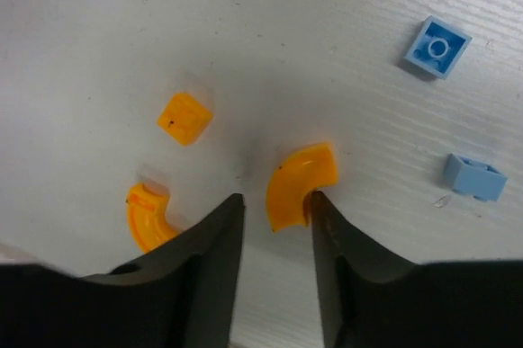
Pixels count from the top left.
The small orange brick at pixel <184, 119> and the one-stud pale blue brick at pixel <441, 43> are 10 cm apart.
Of the one-stud pale blue brick at pixel <441, 43> and the small orange brick at pixel <184, 119>, the one in front from the camera's view is the one-stud pale blue brick.
